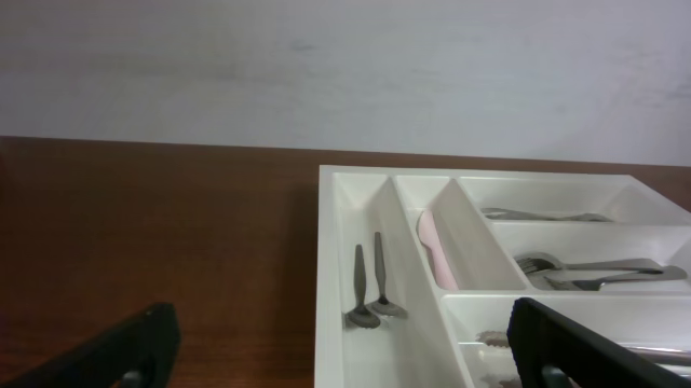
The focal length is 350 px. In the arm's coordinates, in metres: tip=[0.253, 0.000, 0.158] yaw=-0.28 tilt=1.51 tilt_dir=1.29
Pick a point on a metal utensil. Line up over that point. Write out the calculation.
Metal utensil: pixel (536, 262)
Spot straight below the gripper: below the picture
Error right in the picture ≈ 0.210 m
Error up in the picture ≈ 0.218 m
Picture right, in the arm's axes = (cos(yaw), sin(yaw)) = (cos(-0.28), sin(-0.28)) = (0.961, -0.276)
Picture up, in the arm's axes = (-sin(yaw), cos(yaw)) = (0.276, 0.961)
Move = error right · picture right + error up · picture up = 0.210 · (0.961, -0.276) + 0.218 · (0.276, 0.961) = (0.262, 0.152) m
Target = tip + move = (0.253, 0.000) + (0.262, 0.152) = (0.515, 0.152) m
Distance to move = √(0.262² + 0.152²) = 0.303 m
Lined up to begin with (within 0.02 m)? 0.303 ≥ 0.02, so no
